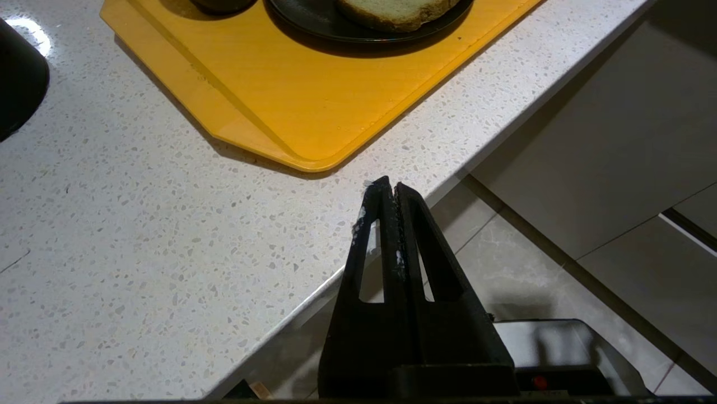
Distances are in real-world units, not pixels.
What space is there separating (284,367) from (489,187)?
770 millimetres

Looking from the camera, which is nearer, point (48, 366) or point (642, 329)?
point (48, 366)

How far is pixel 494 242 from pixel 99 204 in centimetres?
106.0

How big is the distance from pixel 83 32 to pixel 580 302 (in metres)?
1.212

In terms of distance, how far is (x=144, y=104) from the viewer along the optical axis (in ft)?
0.959

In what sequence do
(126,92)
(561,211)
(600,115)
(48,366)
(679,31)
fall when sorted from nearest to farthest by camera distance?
(48,366), (126,92), (679,31), (600,115), (561,211)

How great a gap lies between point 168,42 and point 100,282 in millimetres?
181

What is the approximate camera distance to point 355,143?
0.258m

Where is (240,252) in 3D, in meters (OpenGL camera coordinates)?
(-0.078, -0.031, -0.238)

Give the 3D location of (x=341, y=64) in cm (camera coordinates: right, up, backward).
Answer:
(-1.5, 11.7, -30.3)

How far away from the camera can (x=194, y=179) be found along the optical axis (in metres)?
0.262

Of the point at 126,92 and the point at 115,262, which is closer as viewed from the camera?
the point at 115,262

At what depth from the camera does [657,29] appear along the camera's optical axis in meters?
0.511

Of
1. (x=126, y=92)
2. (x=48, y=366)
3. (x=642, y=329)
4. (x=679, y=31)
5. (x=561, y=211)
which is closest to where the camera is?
(x=48, y=366)

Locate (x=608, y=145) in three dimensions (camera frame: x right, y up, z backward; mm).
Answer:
(473, 114, -688)

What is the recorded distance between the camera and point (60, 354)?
21.2 cm

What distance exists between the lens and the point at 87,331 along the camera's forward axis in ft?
0.714

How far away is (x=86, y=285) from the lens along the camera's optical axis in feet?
0.754

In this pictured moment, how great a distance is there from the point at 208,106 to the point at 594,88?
0.660 m

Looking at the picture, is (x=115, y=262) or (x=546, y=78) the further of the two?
(x=546, y=78)

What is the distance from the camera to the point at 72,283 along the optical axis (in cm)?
23.1

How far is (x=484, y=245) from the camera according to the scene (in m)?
1.118

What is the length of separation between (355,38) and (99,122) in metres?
0.212
